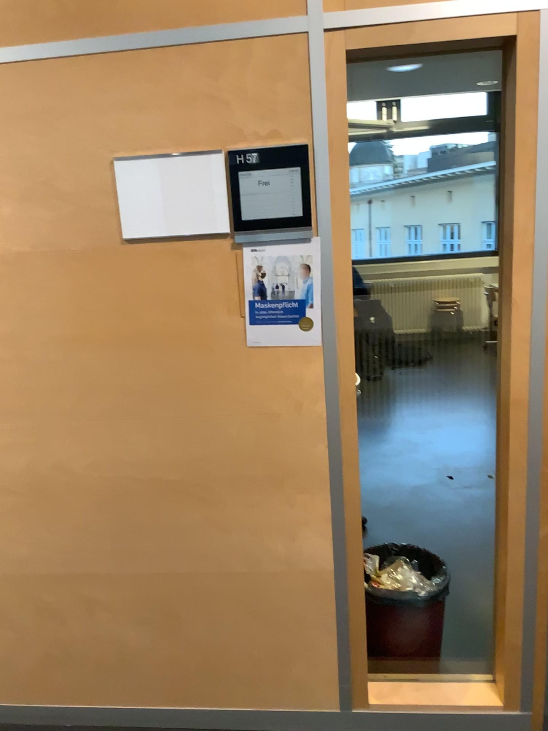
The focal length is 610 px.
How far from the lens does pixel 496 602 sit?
1832 millimetres

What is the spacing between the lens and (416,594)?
2088 millimetres

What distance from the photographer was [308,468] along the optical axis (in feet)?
5.82

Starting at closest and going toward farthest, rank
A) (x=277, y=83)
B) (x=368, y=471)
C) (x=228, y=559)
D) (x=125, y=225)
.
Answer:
(x=277, y=83) → (x=125, y=225) → (x=228, y=559) → (x=368, y=471)

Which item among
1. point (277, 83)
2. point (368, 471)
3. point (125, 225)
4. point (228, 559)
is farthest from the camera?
point (368, 471)

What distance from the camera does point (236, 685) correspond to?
1.96m

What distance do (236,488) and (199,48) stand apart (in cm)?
121

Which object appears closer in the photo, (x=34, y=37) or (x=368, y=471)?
(x=34, y=37)

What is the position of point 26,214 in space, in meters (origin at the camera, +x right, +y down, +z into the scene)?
(-0.68, -0.40, 1.68)

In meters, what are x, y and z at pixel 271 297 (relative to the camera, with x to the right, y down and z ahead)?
(0.00, -0.17, 1.66)

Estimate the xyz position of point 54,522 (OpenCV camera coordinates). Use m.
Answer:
(-0.68, 0.51, 1.89)

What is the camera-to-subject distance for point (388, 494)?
141 inches

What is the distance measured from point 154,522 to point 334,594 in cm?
59

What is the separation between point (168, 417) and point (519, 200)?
1.12m

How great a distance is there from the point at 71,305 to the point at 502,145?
1236 mm

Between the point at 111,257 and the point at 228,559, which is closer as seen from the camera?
the point at 111,257

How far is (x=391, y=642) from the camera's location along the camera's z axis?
82.4 inches

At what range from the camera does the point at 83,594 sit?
1.93 metres

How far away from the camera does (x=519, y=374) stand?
1.63 metres

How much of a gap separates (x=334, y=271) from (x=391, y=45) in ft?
1.88

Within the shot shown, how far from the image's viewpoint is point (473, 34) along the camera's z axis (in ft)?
4.90

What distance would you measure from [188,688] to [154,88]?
182 cm

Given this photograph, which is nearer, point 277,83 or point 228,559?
point 277,83
